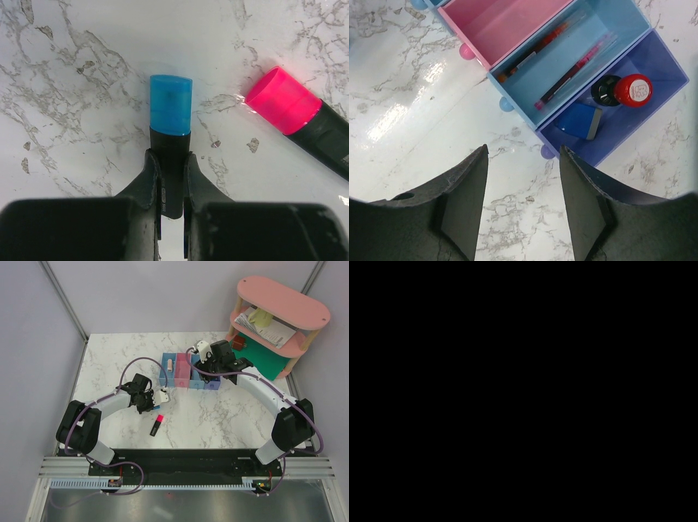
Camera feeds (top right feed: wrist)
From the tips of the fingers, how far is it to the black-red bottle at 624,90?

The gap from the gripper tips to the black-red bottle at 624,90 is around 148 millimetres.

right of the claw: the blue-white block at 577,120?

Yes

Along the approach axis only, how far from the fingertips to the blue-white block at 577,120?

The remaining forward travel before the fingers are even with the blue-white block at 577,120 is 106 millimetres.

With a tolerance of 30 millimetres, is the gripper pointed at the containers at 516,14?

Yes

